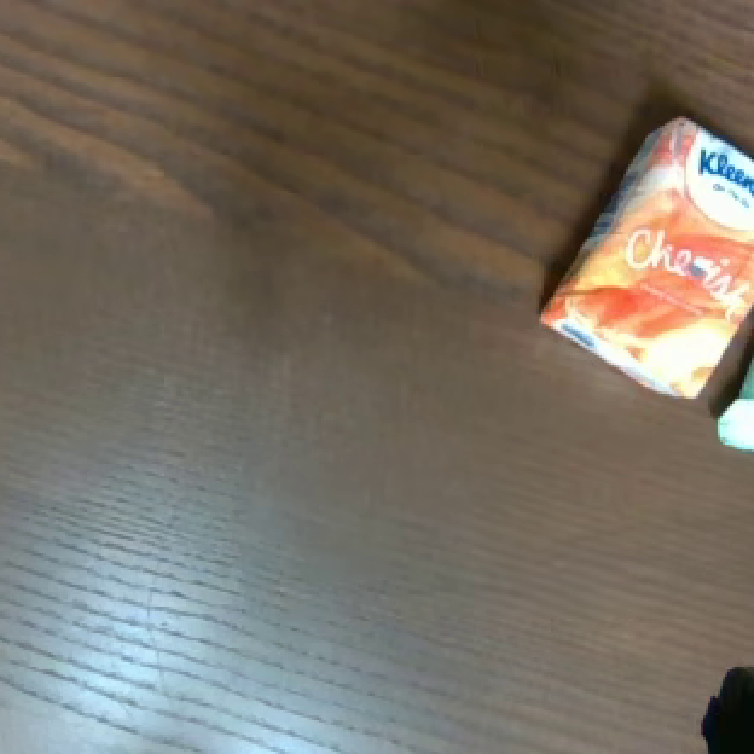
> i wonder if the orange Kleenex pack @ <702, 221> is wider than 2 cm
Yes.
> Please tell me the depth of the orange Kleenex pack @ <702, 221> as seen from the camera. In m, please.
In this image, the depth of the orange Kleenex pack @ <702, 221> is roughly 0.239 m.
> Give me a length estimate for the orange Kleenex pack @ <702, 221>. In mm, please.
From one end to the other, the orange Kleenex pack @ <702, 221> is roughly 73 mm.
